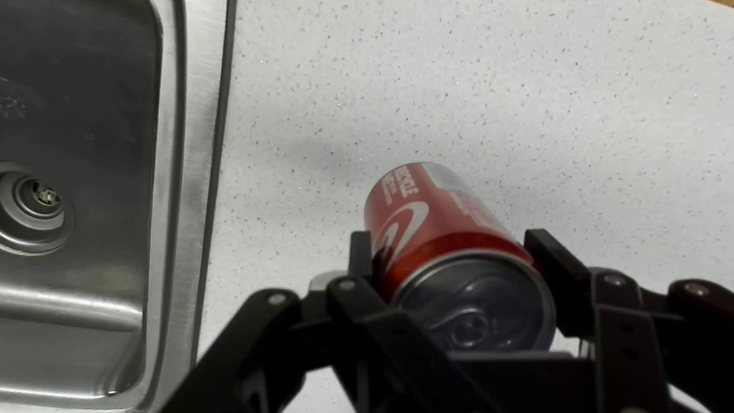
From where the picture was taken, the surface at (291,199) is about 381 millimeters away.
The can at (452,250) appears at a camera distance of 132 millimeters.
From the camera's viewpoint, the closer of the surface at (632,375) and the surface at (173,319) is the surface at (632,375).
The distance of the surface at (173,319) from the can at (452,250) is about 351 millimeters.
